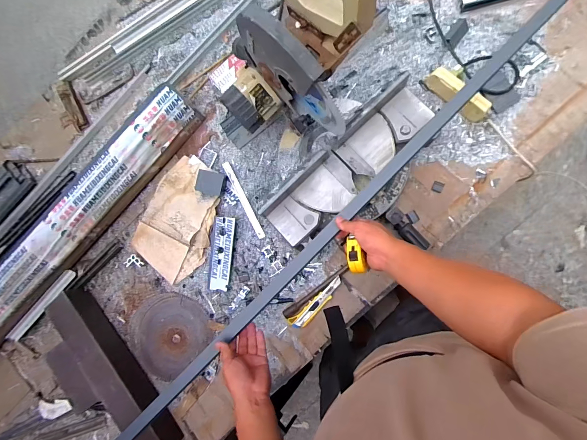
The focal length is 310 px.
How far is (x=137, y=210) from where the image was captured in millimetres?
940

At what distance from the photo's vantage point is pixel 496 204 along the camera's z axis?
1.423 m

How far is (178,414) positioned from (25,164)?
0.892 meters

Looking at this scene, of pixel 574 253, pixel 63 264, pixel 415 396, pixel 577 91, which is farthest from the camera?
pixel 574 253

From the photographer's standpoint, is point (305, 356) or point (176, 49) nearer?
point (305, 356)

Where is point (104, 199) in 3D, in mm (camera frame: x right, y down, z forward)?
(-518, -55, 860)

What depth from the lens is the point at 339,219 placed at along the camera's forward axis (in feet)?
2.195

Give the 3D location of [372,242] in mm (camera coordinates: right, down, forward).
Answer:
(149, 43, 590)

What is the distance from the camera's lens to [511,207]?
4.635 feet

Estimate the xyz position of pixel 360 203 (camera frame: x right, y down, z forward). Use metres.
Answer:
(0.148, -0.035, 0.685)

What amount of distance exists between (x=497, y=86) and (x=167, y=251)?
99.1 centimetres

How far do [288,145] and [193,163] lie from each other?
11.64 inches

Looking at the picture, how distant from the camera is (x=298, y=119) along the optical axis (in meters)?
0.726

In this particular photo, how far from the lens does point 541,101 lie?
781 millimetres

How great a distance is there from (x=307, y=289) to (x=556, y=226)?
124.8 centimetres

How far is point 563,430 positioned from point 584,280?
1.591m

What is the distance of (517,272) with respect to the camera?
135.7 centimetres

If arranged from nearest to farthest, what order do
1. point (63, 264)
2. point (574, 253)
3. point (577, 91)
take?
point (577, 91) → point (63, 264) → point (574, 253)

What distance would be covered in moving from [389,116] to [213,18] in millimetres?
601

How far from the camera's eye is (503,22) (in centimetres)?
80.2

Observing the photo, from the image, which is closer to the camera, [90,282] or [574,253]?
[90,282]

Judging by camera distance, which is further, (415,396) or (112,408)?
(112,408)

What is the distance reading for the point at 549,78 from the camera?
0.775m
